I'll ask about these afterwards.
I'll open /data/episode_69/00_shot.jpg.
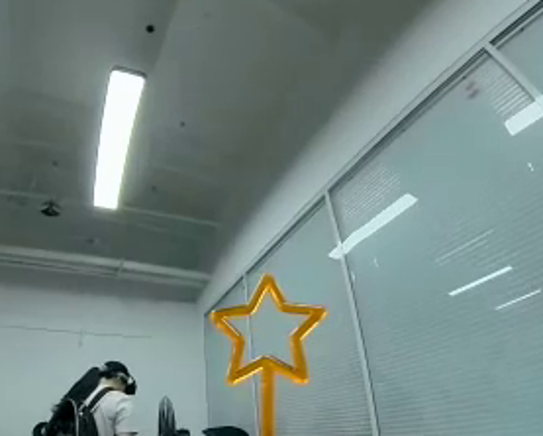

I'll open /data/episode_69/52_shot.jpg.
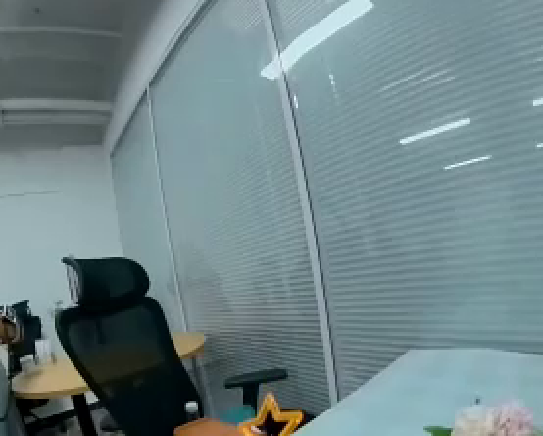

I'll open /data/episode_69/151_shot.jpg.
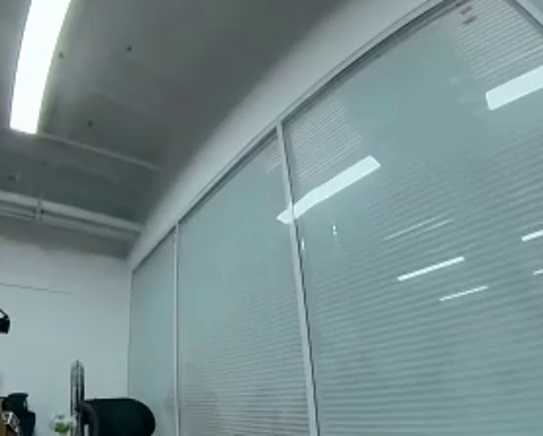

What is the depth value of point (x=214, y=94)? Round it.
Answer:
2.4 m.
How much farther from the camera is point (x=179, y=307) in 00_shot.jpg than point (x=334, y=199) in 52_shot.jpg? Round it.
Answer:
2.5 m.
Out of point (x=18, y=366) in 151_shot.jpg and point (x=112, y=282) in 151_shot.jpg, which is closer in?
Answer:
Point (x=18, y=366) in 151_shot.jpg.
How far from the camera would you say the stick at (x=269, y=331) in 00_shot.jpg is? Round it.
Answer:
2.0 m.
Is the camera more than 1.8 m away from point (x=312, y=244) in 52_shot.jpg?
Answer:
No.
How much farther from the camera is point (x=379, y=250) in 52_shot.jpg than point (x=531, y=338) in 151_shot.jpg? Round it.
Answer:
0.3 m.
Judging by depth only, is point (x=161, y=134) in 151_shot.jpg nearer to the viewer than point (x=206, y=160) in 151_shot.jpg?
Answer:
No.
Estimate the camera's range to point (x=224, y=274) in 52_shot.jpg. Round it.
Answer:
1.4 m.
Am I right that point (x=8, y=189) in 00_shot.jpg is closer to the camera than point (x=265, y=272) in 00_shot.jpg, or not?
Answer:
No.
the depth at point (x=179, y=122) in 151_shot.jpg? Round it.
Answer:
2.9 m.
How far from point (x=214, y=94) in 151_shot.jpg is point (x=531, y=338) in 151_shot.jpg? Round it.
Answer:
2.5 m.
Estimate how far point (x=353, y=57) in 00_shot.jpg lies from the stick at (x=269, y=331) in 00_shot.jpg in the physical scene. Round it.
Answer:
2.0 m.
